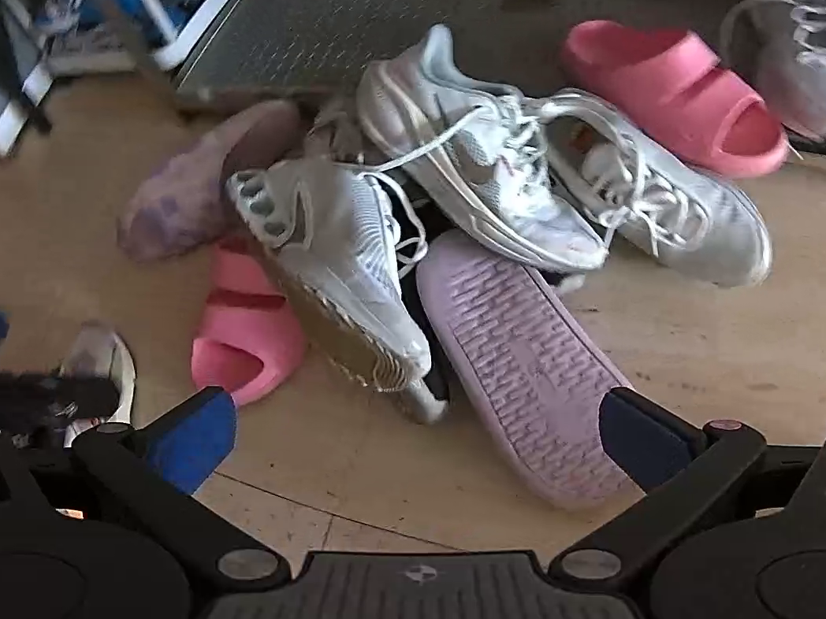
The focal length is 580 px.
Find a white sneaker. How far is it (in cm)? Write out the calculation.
Pixel: (470, 142)
Endpoints: (372, 62), (602, 263)
Size in the image = sqrt((602 - 372)**2 + (263 - 62)**2) = 305 px
Real size ~ 23.7 cm
Depth = focal length * real size / size in the image = 580 * 23.7 / 305 = 45.1 cm
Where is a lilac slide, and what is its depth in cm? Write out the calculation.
Pixel: (531, 373)
Endpoints: (473, 406), (579, 327)
Size in the image = sqrt((579 - 473)**2 + (406 - 327)**2) = 132 px
Real size ~ 9.8 cm
Depth = focal length * real size / size in the image = 580 * 9.8 / 132 = 43.1 cm
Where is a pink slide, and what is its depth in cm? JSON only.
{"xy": [662, 78], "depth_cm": 48.7}
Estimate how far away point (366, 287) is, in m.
0.347
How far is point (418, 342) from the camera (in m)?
0.338
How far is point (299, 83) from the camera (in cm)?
67.2
